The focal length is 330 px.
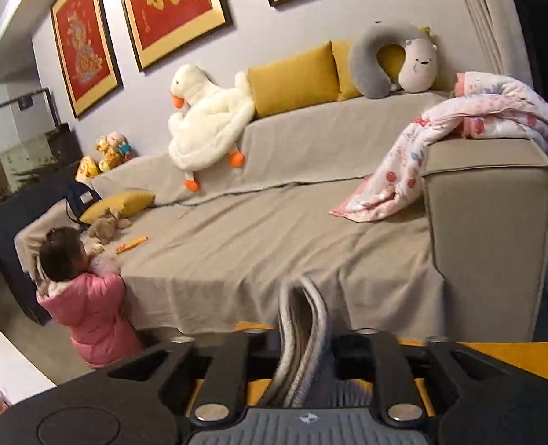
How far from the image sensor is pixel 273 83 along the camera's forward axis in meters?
1.337

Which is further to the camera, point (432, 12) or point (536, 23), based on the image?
point (432, 12)

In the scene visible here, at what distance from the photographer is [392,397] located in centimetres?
5.7

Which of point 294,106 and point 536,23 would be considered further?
point 294,106

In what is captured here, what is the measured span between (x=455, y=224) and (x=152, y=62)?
1.799 metres

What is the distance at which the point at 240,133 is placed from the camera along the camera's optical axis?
4.484 ft

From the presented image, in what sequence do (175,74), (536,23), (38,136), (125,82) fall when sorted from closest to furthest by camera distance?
(536,23) < (175,74) < (125,82) < (38,136)

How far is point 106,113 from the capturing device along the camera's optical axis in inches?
79.19

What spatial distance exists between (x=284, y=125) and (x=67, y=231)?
0.924 m

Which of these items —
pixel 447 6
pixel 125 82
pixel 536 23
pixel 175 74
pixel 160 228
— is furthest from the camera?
pixel 125 82

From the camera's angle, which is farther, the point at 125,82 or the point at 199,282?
the point at 125,82

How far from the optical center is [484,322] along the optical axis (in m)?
0.557

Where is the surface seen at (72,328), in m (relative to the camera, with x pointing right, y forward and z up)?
(-0.772, 1.018, -0.383)

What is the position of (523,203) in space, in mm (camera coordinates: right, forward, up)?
(414, 431, 38)

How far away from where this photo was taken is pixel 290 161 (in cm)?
129.1

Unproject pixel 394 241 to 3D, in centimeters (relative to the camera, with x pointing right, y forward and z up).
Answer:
(26.5, 68.4, -4.0)

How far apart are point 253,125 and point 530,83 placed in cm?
105.3

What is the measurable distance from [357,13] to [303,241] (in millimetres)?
997

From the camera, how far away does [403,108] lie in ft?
3.318

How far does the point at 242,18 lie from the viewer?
52.87 inches

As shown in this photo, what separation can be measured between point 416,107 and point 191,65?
3.744ft

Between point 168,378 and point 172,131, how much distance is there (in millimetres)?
1754

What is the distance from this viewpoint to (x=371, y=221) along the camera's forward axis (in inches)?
30.91
